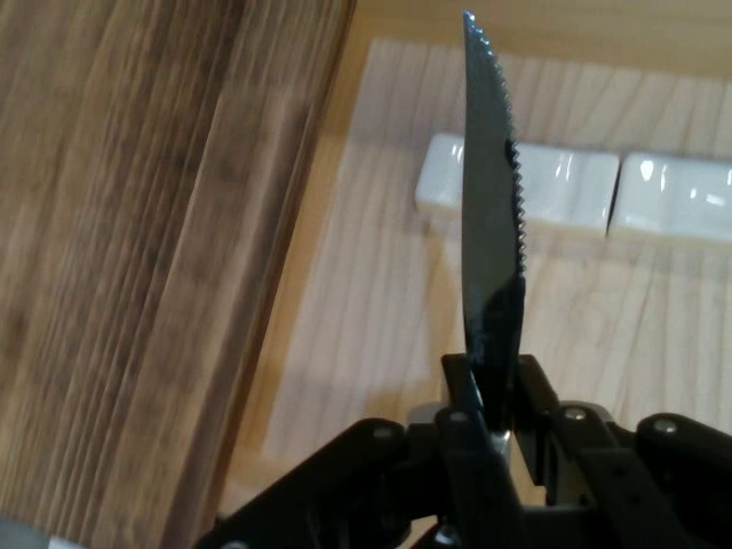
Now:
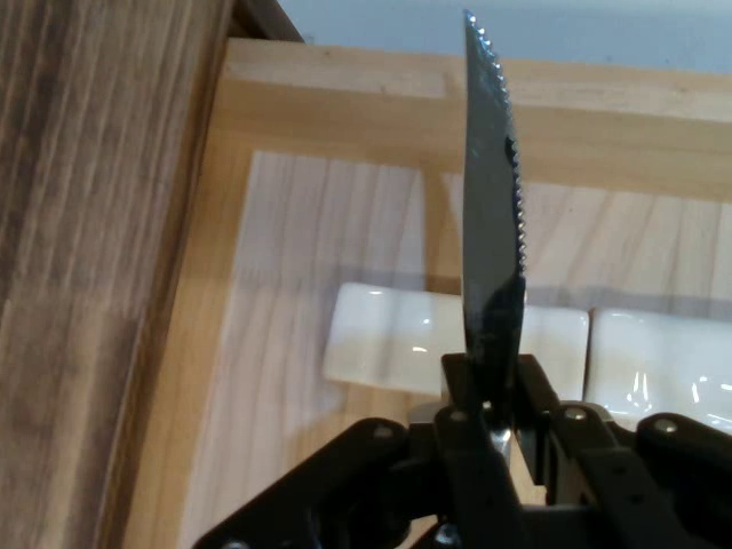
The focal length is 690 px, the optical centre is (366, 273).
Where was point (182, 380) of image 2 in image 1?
[305, 206]
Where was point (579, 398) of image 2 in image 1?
[607, 212]
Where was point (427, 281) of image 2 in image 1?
hidden
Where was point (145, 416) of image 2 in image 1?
[307, 175]
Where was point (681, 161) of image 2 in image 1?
[696, 37]
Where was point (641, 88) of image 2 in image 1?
out of view
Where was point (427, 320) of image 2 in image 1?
hidden
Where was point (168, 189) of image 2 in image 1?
[335, 20]
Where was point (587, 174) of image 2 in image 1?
[628, 54]
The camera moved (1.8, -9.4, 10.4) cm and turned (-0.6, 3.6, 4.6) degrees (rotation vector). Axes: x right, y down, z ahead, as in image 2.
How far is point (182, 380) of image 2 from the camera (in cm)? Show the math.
Same point in image 1: (305, 206)
Lens distortion: small
Without the rotation = (305, 206) rotated by (0.6, -3.6, -4.6) degrees = (255, 205)
Disparity in y = 205 − 380 = -175 px
Pixels from centre = 205 − 273 = -68 px
Depth = (focal length × move down − pixels from centre × move ahead) ÷ disparity = (690 × (-9.4) − (-68) × 10.4) ÷ (-175) = (-6486 − (-707.2)) ÷ (-175) = -5778.8 ÷ (-175) = 33.0 cm
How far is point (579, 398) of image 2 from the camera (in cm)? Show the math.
Same point in image 1: (607, 212)
Lens distortion: small
Without the rotation = (607, 212) rotated by (0.6, -3.6, -4.6) degrees = (554, 189)
Disparity in y = 189 − 398 = -209 px
Pixels from centre = 189 − 273 = -84 px
Depth = (focal length × move down − pixels from centre × move ahead) ÷ disparity = (690 × (-9.4) − (-84) × 10.4) ÷ (-209) = (-6486 − (-873.6)) ÷ (-209) = -5612.4 ÷ (-209) = 26.9 cm
